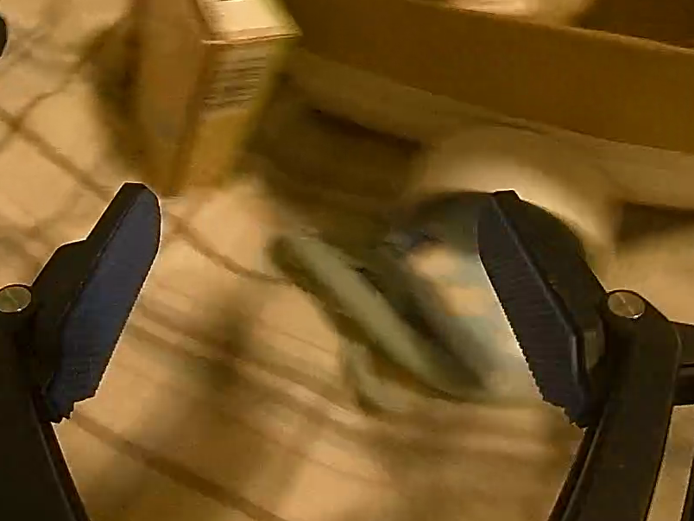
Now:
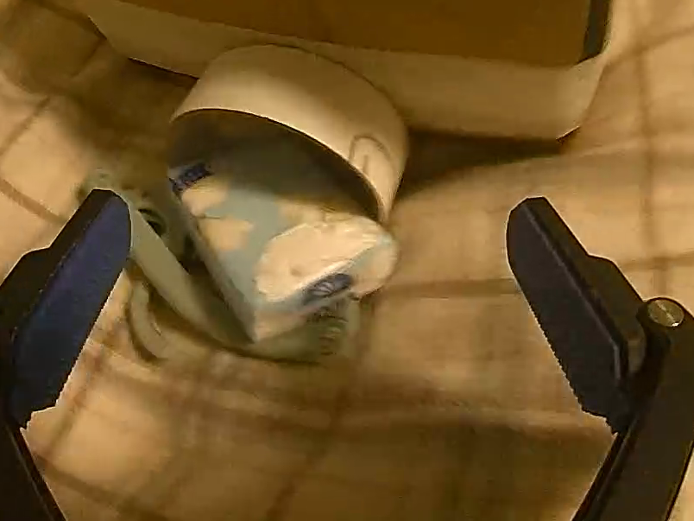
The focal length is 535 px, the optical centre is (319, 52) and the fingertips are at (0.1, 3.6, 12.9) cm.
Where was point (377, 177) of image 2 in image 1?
[594, 245]
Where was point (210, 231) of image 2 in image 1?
[449, 297]
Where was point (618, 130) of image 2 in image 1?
out of view
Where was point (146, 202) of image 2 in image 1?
[358, 261]
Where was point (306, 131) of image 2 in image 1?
[543, 207]
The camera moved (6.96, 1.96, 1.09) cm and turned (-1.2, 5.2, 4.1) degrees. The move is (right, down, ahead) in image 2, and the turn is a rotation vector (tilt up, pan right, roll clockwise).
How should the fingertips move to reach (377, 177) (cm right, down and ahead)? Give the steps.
In image 1: (594, 245)
Lens distortion: too large to triangulate
Depth ≈ 15.3 cm
Right of the camera = (x - centre x) × depth / focal length = (377 - 319) × 15.3 / 535 = 1.7 cm
Down from the camera = (y - centre y) × depth / focal length = (177 - 52) × 15.3 / 535 = 3.6 cm
Offset = (right, down, depth) - fingertips = (1.7, 3.6, 15.3) - (0.1, 3.6, 12.9) = (1.6, 0.0, 2.4) cm
Between the fingers? no
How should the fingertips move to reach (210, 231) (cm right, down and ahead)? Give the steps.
In image 1: (449, 297)
Lens distortion: too large to triangulate
Depth ≈ 16.0 cm
Right of the camera ≈ -3.5 cm
Down from the camera ≈ 5.7 cm
Offset = (right, down, depth) - fingertips = (-3.5, 5.7, 16.0) - (0.1, 3.6, 12.9) = (-3.6, 2.1, 3.1) cm
Between the fingers? no
